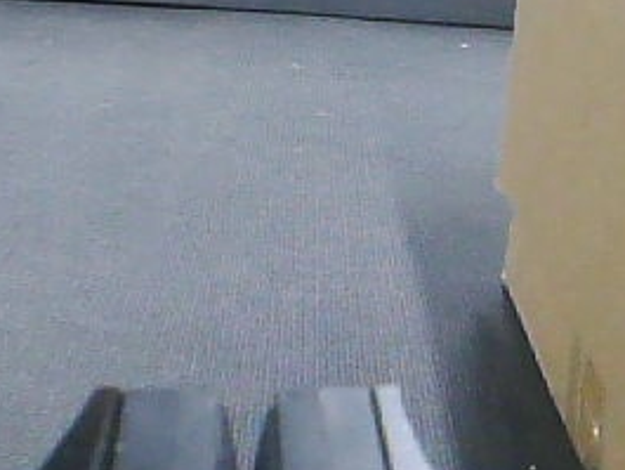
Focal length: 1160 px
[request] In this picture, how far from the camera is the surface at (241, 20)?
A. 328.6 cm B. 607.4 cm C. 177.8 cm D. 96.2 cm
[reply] D
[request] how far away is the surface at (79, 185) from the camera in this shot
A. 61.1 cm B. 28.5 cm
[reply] A
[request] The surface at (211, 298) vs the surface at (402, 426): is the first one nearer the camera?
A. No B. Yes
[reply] A
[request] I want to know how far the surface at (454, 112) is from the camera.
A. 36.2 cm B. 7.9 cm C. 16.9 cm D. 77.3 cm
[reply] D
